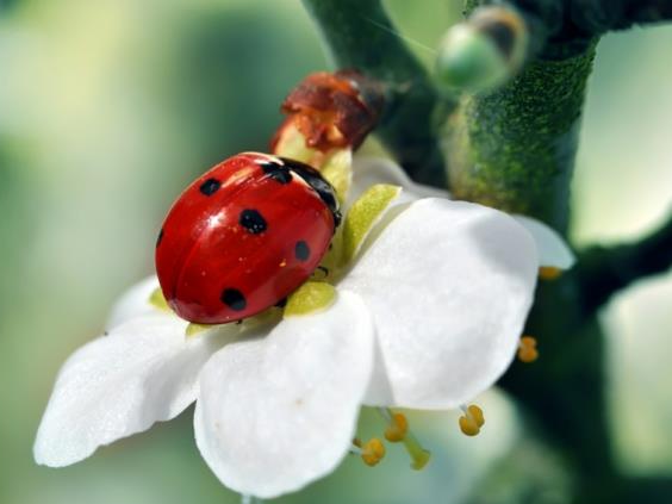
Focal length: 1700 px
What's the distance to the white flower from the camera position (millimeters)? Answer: Around 54 mm.
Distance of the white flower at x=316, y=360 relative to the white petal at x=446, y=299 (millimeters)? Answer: Close to 5 mm.
